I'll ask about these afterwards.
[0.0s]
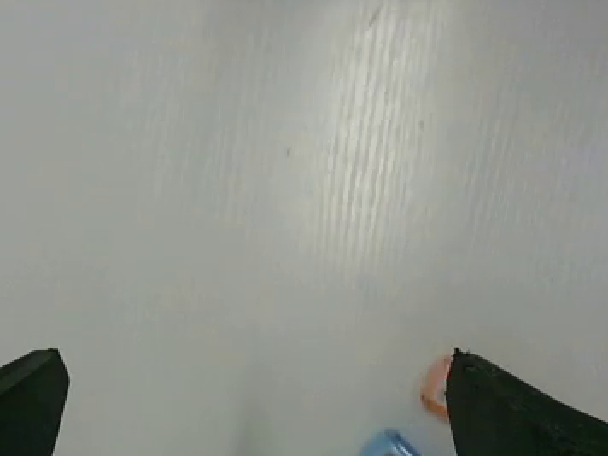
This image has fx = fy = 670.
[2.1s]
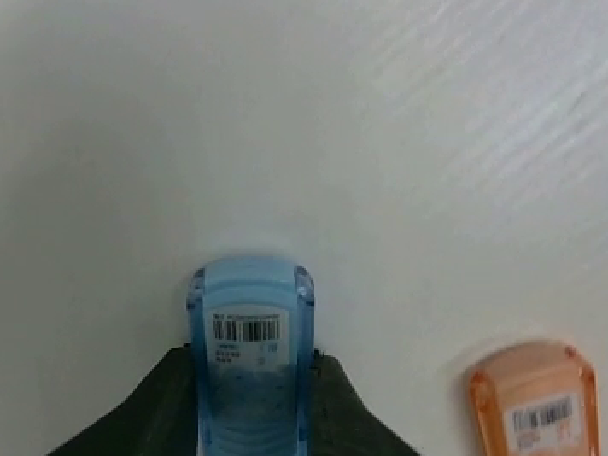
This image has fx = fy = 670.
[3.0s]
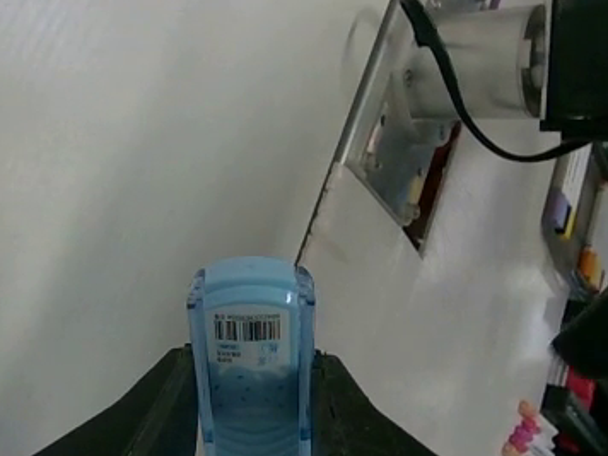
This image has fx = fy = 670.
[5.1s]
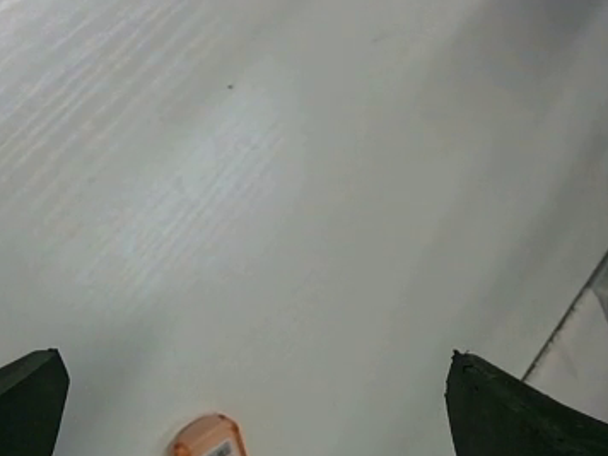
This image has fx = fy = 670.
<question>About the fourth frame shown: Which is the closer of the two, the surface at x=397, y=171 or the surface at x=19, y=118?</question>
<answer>The surface at x=19, y=118 is nearer.</answer>
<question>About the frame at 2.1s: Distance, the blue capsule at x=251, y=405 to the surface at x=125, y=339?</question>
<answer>It comes to 1.2 inches.</answer>
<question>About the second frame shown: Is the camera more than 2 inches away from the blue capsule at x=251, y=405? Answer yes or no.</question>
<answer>yes</answer>
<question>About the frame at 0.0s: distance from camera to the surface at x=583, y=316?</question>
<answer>12.5 inches from the camera.</answer>
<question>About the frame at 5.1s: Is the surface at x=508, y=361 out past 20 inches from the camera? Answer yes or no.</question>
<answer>no</answer>
